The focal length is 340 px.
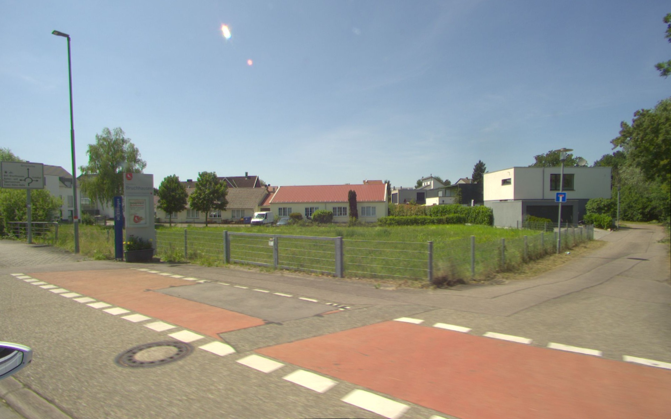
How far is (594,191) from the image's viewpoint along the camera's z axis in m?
41.4

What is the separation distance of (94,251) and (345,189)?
167 feet

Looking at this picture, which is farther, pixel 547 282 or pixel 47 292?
pixel 547 282

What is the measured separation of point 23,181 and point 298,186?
167 feet

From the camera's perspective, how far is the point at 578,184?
1626 inches

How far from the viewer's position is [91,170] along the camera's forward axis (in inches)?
1885

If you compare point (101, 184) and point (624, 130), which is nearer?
point (624, 130)

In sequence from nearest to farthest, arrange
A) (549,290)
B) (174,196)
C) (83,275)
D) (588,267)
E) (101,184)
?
(549,290), (83,275), (588,267), (101,184), (174,196)

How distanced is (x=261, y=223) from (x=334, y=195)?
17059 mm

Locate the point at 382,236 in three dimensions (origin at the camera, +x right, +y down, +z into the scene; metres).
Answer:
(3.78, 1.58, 27.92)

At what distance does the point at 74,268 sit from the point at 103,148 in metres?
47.2

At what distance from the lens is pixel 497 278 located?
33.5ft

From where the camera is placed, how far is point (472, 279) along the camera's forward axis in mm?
9564

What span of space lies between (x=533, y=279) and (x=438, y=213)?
44.1m

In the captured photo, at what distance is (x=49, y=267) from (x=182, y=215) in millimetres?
58934

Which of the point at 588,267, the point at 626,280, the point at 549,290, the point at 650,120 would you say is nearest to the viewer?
the point at 549,290

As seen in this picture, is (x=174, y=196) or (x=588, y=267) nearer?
(x=588, y=267)

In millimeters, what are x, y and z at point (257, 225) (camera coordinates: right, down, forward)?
(-11271, 1322, 48988)

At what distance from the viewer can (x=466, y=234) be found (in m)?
32.3

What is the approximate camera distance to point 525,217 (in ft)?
114

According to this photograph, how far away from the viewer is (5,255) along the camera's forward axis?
12.7 metres

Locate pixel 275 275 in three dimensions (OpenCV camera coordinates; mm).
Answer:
(-1734, 1636, 9795)

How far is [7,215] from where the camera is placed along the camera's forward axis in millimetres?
20886
